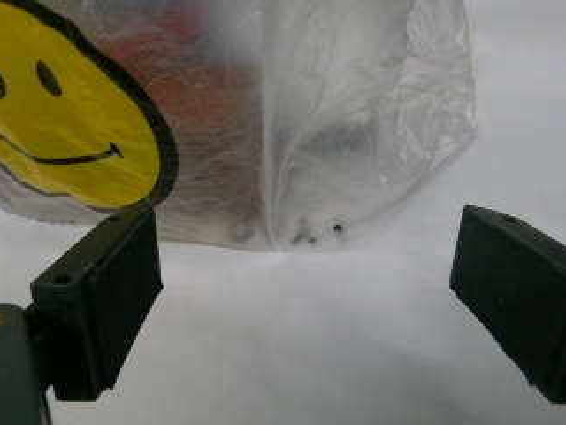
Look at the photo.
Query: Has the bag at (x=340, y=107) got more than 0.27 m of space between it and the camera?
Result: No
